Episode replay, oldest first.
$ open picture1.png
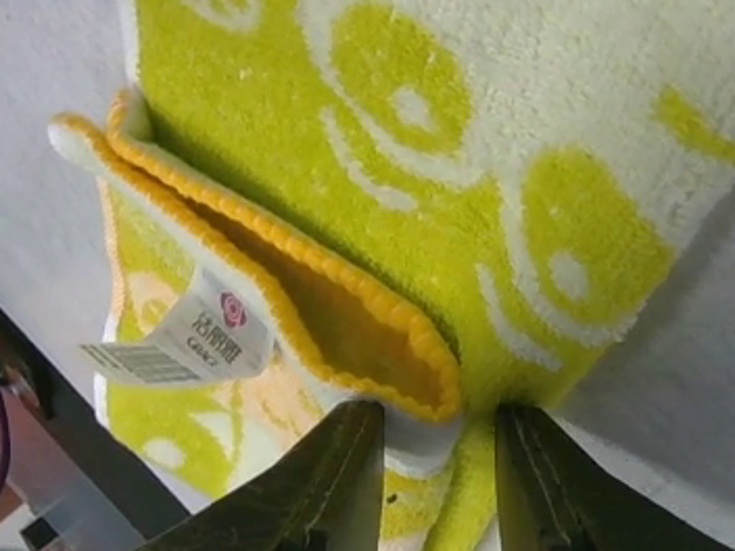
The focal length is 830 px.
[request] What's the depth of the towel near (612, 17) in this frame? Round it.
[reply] 4 inches
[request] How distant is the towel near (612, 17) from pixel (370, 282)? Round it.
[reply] 3 inches
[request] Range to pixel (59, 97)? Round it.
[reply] 9 inches
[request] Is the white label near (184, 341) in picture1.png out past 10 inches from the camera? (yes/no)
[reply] no
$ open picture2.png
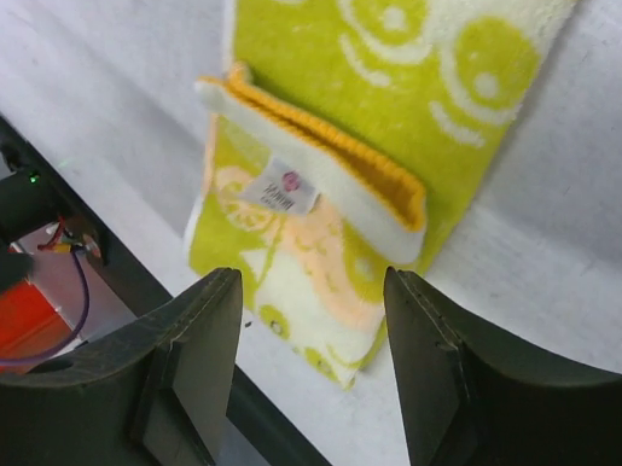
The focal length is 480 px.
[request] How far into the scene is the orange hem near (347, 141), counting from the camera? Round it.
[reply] 7 inches
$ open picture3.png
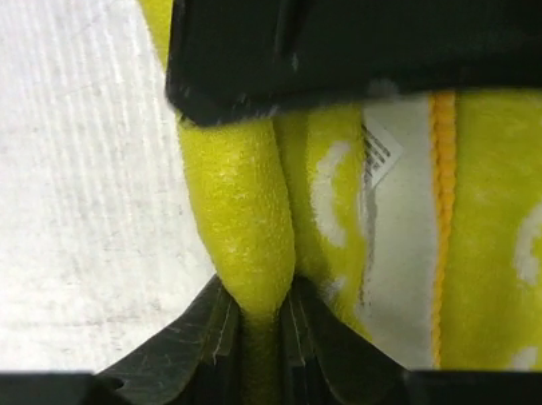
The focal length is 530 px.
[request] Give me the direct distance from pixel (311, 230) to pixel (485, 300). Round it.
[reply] 2 inches
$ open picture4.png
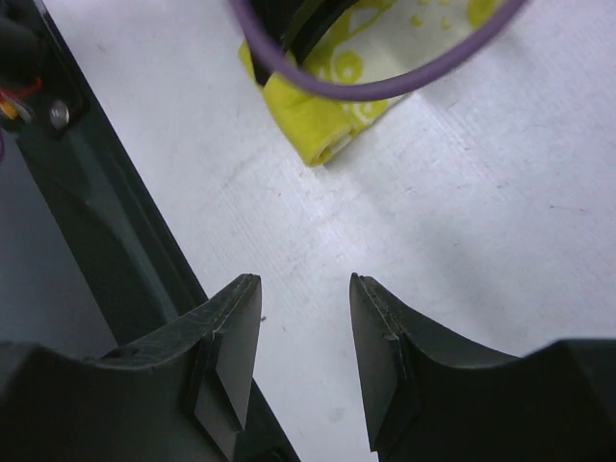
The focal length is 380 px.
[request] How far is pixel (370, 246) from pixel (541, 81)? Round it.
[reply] 7 inches
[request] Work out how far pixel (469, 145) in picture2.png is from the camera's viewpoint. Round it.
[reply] 6 inches
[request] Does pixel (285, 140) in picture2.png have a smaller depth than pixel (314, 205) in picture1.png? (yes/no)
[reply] no
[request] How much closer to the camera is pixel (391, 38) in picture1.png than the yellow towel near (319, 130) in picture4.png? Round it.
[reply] 6 inches
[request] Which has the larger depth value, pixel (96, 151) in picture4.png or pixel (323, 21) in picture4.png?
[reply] pixel (96, 151) in picture4.png
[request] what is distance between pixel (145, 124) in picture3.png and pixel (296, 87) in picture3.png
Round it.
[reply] 3 inches
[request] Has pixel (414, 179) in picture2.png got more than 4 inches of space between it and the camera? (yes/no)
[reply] yes
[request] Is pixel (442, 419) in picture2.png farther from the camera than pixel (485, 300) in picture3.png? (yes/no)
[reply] no
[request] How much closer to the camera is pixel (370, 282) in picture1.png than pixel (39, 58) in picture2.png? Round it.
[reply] 8 inches
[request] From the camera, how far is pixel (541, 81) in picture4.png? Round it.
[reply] 10 inches
